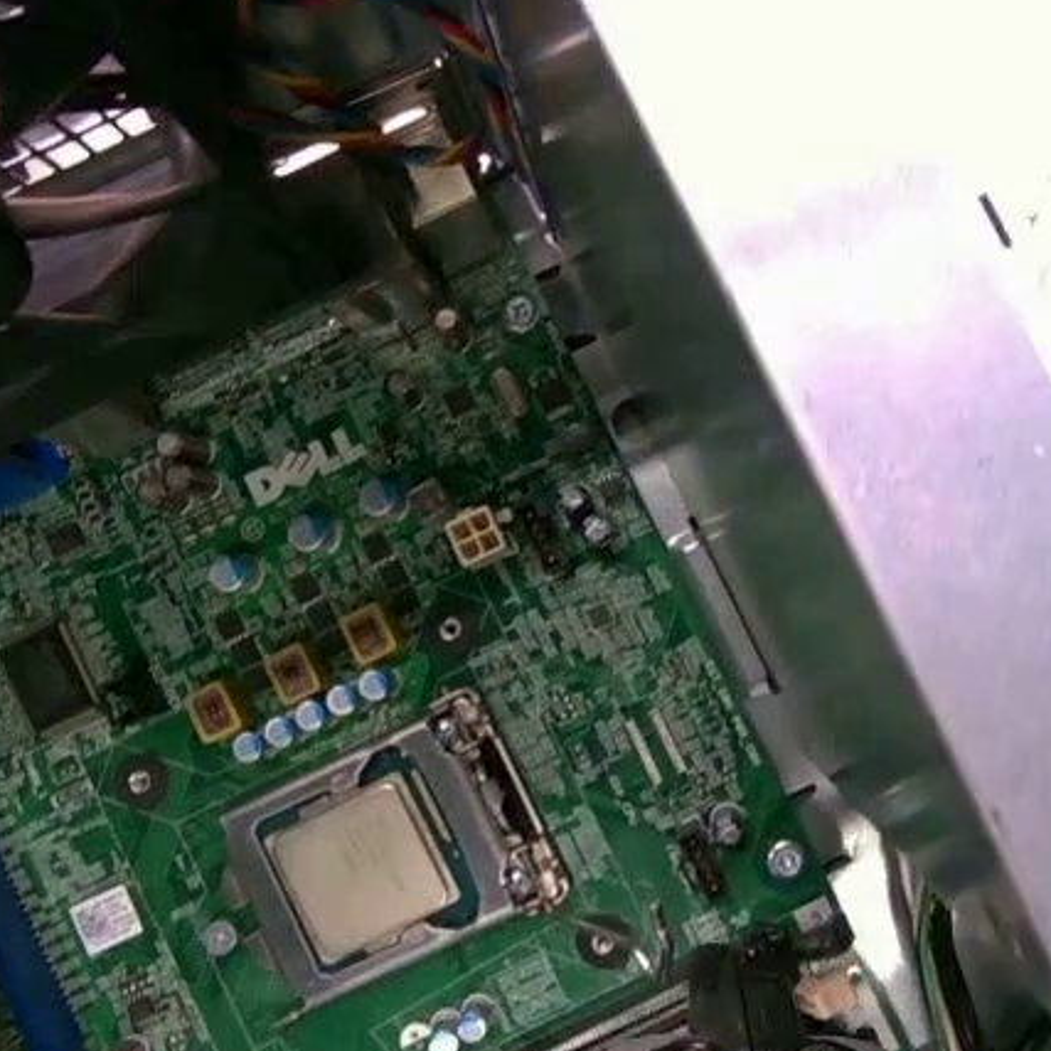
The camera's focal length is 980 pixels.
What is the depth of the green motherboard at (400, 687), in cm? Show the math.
Physical size ≈ 15.9 cm
Endpoints: (9, 869), (674, 561)
Size in pixels = √((674 - 9)² + (869 - 561)²) = 733 px
Depth = focal length × physical size / size in pixels = 980 × 15.9 / 733 = 21.3 cm
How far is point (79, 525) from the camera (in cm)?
21.2
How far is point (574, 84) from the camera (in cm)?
9.3
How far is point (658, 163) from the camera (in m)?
0.073
